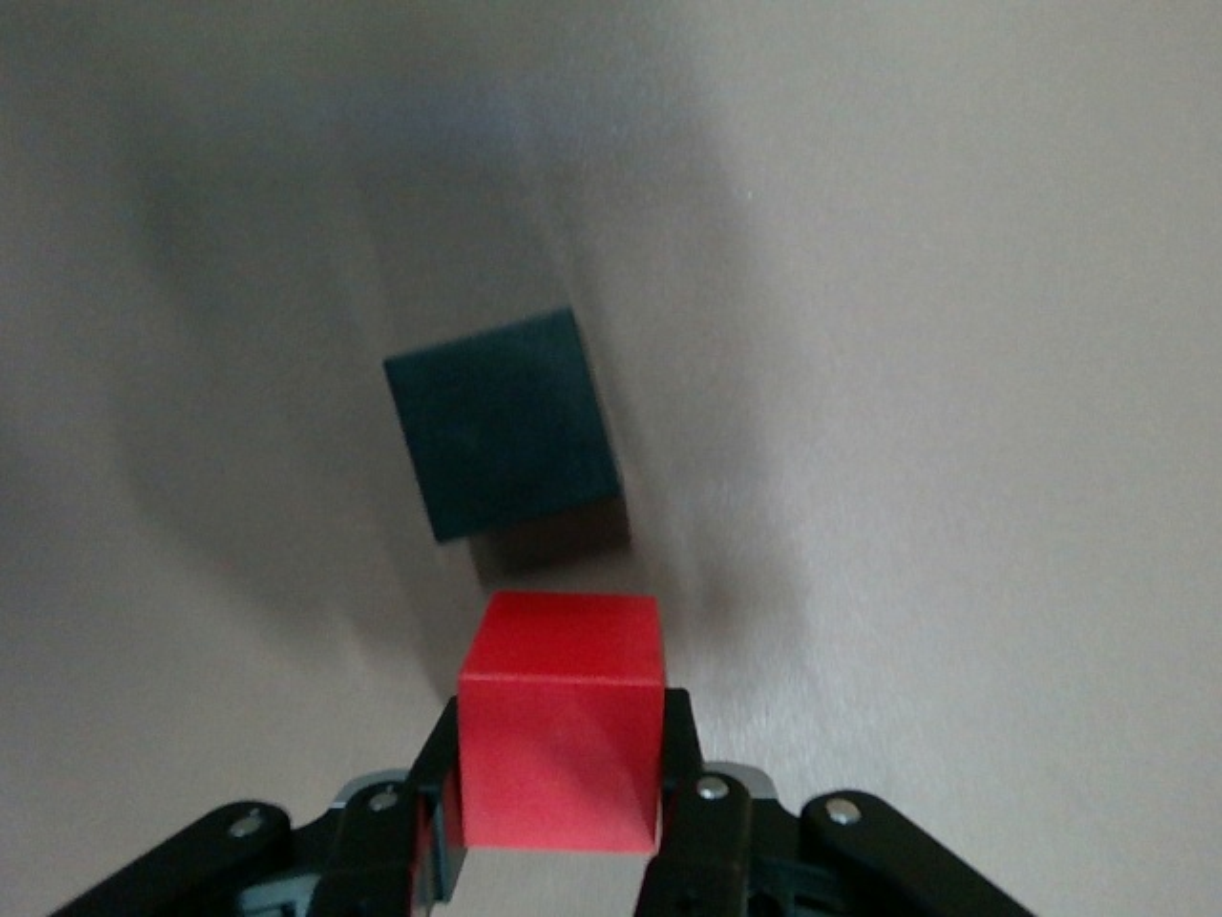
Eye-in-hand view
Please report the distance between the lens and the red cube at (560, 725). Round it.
12 centimeters
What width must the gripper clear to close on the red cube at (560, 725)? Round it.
3 centimeters
